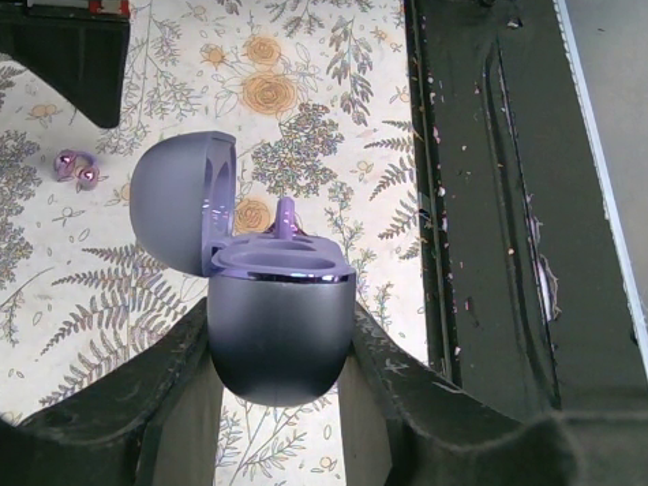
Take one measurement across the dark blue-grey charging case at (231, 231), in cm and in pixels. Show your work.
Actual size ≈ 5.3 cm
Edge pixels: (175, 137), (327, 391)
Size in the image = sqrt((327 - 175)^2 + (391 - 137)^2) = 296 px
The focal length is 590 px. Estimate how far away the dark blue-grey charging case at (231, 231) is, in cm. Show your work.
Distance from the camera = focal length * actual size / size in the image = 590 * 5.3 / 296 = 10.6 cm
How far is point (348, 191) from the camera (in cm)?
40.6
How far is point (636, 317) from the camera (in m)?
0.378
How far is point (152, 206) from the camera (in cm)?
10.2
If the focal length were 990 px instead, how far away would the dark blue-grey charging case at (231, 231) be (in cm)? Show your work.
Distance from the camera = focal length * actual size / size in the image = 990 * 5.3 / 296 = 17.7 cm
